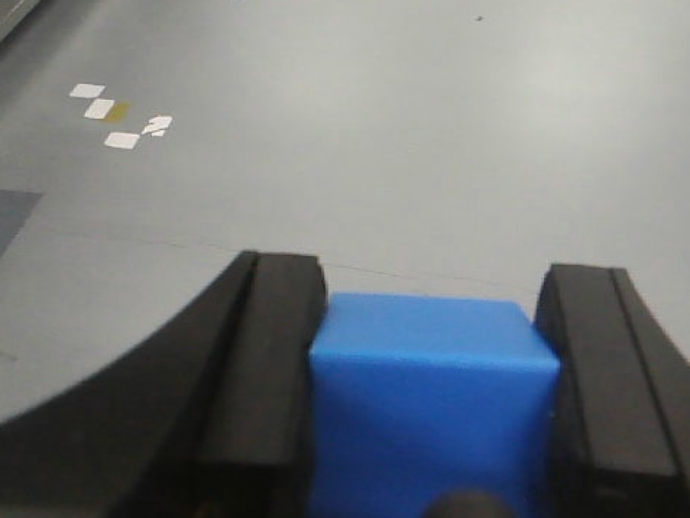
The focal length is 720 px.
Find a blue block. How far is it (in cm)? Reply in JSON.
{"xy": [436, 387], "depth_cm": 10.2}
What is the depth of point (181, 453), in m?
0.077
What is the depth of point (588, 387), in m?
0.092
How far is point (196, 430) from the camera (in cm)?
8.2
